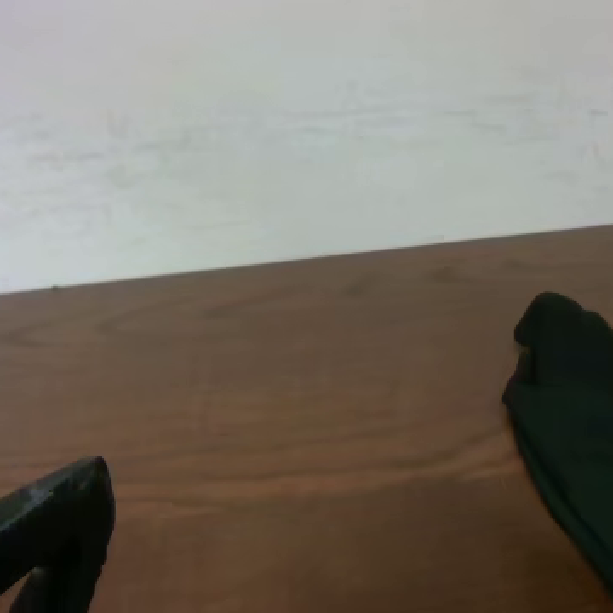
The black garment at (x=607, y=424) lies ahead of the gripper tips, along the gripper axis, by 0.182 metres.
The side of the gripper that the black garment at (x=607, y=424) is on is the right.
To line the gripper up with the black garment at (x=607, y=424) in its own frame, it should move 0.123 metres to the right and 0.118 metres down.
